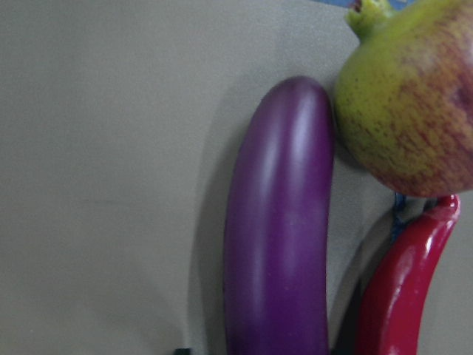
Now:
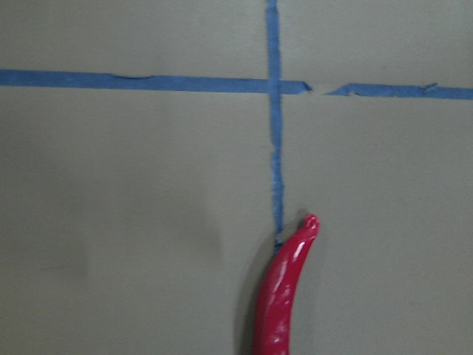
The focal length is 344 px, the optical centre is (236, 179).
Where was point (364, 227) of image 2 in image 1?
out of view
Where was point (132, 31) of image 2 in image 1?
out of view
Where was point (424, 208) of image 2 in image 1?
out of view
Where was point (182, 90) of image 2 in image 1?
out of view
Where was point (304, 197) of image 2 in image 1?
hidden
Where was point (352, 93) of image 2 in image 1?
out of view
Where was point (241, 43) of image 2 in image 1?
out of view
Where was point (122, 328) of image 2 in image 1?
[179, 302]
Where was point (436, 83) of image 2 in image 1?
out of view
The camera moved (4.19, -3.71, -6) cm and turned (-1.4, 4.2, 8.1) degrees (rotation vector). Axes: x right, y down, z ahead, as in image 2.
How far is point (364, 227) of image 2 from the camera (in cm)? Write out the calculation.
In image 1: out of view, so can't triangulate
Depth ≈ 25.9 cm
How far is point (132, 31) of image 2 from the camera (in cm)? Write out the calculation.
In image 1: out of view, so can't triangulate
Depth ≈ 22.4 cm
